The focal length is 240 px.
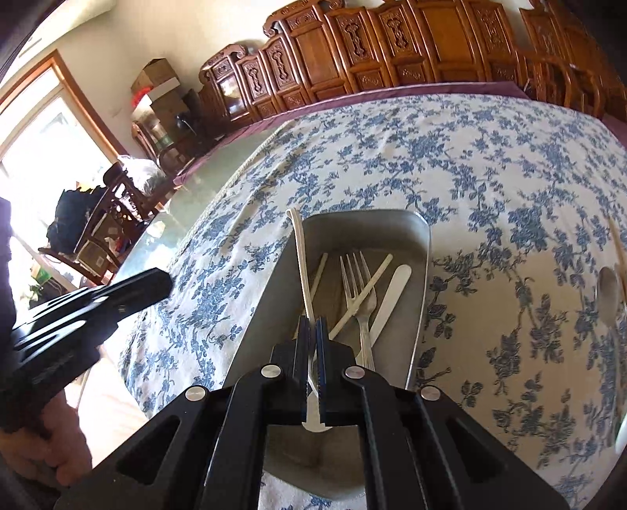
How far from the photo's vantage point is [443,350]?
0.512 ft

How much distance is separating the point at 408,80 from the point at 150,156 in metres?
1.887

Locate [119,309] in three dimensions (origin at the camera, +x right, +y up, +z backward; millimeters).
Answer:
(-102, -24, -96)

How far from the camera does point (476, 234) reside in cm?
19.7

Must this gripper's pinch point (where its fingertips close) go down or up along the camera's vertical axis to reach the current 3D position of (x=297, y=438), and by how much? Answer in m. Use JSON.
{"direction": "down", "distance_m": 0.103}

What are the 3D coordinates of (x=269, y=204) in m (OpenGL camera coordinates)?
(-0.070, 0.099, -0.381)

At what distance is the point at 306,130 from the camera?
537mm

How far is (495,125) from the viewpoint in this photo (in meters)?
0.282

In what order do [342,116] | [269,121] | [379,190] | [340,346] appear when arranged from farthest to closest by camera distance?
[269,121]
[342,116]
[379,190]
[340,346]

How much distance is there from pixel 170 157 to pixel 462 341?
1.890 m

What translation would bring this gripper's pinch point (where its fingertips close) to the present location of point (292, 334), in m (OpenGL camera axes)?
(-0.019, -0.029, -0.090)

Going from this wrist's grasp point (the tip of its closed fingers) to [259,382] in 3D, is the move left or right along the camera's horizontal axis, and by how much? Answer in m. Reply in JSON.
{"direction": "left", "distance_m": 0.019}

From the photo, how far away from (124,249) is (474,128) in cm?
146.9

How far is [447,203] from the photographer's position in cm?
23.4

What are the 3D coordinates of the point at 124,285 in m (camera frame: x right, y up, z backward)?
(-0.107, -0.011, -0.107)

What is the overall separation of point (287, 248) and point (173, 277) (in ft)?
0.925

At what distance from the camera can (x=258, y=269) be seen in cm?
29.6

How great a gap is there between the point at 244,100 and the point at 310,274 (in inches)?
65.46

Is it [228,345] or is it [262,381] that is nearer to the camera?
[262,381]

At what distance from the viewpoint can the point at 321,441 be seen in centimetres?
15.0

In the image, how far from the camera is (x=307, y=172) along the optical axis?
0.388 meters

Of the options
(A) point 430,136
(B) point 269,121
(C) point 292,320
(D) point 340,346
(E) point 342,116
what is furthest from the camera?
(B) point 269,121

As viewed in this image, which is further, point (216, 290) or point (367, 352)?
point (216, 290)

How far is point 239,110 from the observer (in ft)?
4.660

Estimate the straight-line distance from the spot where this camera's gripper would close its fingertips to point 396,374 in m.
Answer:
0.084

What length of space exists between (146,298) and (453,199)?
298 mm

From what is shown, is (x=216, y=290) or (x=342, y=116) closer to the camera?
(x=216, y=290)
